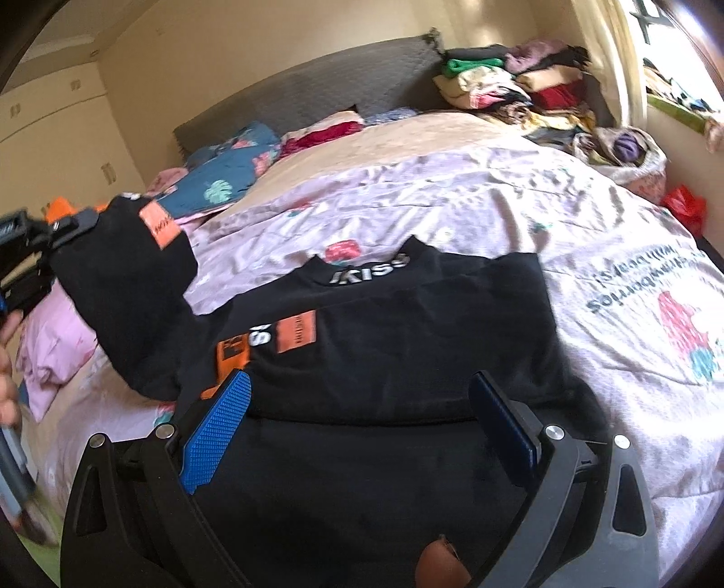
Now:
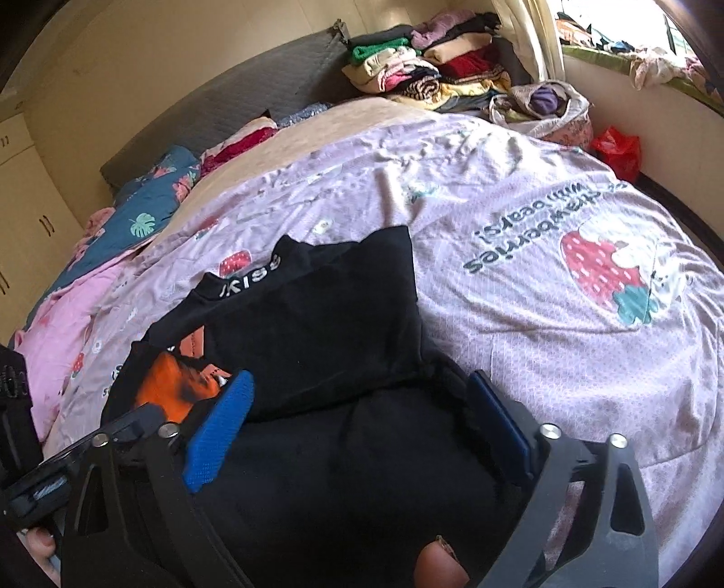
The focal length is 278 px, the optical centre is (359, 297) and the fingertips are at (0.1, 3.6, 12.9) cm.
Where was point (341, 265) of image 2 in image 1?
[479, 279]
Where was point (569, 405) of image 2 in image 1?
[660, 437]
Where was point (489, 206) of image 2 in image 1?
[602, 252]
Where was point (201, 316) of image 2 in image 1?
[309, 299]
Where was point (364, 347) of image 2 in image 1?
[512, 364]
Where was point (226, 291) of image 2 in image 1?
[341, 278]
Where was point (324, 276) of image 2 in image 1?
[460, 286]
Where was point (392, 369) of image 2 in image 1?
[542, 389]
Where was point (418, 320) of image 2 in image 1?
[560, 346]
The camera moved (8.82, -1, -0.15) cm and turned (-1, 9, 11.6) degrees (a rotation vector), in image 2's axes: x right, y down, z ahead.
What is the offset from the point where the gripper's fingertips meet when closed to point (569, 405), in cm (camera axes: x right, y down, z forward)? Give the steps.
Match in image 1: (660, 437)
Lens distortion: too large to triangulate
Depth by eye ≈ 11.8 cm
Right of the camera ≈ 12.2 cm
Down from the camera ≈ 6.3 cm
Offset = (right, down, depth) − fingertips = (12.2, 6.3, 11.8) − (0.1, 3.6, 12.9) = (12.1, 2.7, -1.1) cm
Between the fingers? no
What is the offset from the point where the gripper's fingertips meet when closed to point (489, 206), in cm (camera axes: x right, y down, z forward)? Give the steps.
Match in image 1: (602, 252)
Lens distortion: too large to triangulate
Depth by eye ≈ 27.2 cm
Right of the camera ≈ 14.3 cm
Down from the camera ≈ -10.0 cm
Offset = (right, down, depth) − fingertips = (14.3, -10.0, 27.2) − (0.1, 3.6, 12.9) = (14.2, -13.6, 14.3) cm
Between the fingers? no
